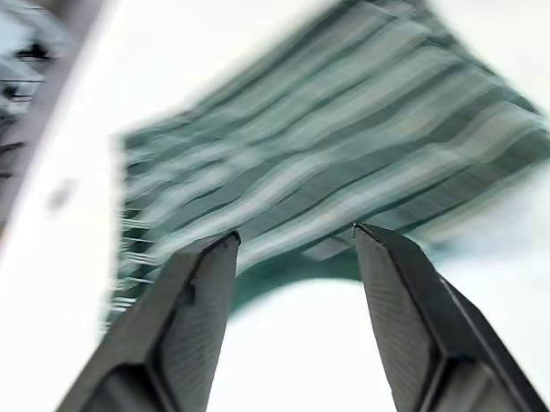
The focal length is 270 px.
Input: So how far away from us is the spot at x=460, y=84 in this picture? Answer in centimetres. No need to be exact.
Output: 18 cm
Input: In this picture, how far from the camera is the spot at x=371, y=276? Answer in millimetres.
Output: 82 mm
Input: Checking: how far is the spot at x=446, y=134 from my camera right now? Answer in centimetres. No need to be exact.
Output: 17 cm
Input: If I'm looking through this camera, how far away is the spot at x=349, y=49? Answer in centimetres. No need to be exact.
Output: 24 cm
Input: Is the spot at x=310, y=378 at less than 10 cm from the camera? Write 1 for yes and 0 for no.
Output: 0
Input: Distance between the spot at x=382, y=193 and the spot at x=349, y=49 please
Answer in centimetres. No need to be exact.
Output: 14 cm
